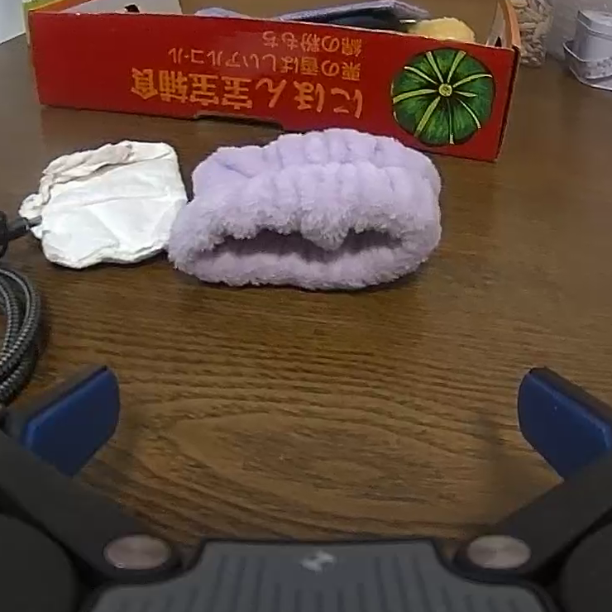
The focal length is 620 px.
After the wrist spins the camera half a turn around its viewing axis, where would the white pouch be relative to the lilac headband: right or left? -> Right.
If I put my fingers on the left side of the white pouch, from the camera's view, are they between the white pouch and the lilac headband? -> No.
